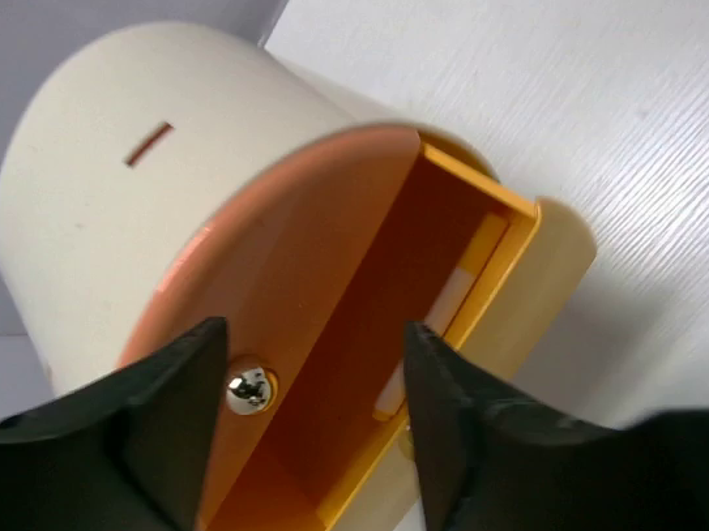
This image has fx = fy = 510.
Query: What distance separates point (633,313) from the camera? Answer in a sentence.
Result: It's about 30.4 cm away.
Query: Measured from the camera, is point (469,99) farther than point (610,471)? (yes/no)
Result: Yes.
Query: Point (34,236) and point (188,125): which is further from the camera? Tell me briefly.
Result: Farther: point (34,236)
